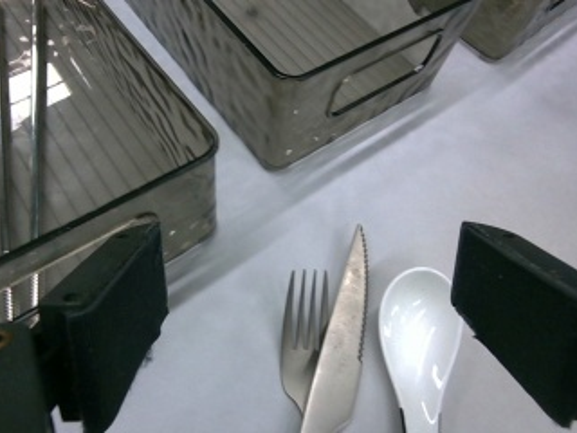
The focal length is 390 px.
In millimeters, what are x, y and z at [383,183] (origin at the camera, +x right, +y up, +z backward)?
(59, 21, -245)

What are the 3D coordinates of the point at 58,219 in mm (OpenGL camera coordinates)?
(-123, -1, -206)

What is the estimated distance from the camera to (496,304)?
0.084m

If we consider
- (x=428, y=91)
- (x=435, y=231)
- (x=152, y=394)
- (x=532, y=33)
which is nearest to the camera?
(x=152, y=394)

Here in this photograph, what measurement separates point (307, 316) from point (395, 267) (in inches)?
2.32

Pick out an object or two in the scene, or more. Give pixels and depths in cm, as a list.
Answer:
- bin (78, 170): 22.1 cm
- table (547, 170): 26.8 cm
- fork (302, 334): 19.3 cm

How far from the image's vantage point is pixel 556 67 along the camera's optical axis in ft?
1.046

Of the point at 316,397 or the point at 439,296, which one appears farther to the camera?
the point at 439,296

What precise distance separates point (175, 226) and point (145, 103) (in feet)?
0.259

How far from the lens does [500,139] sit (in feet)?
0.902

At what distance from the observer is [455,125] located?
0.276m

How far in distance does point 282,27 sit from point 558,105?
0.217 meters

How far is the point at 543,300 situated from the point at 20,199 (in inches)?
9.34

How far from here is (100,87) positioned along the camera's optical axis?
249 millimetres

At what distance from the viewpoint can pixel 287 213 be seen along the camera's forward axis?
22.7 cm

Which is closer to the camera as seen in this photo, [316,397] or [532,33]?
[316,397]

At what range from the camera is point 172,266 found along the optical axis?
0.668ft

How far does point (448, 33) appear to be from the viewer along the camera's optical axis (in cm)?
23.2
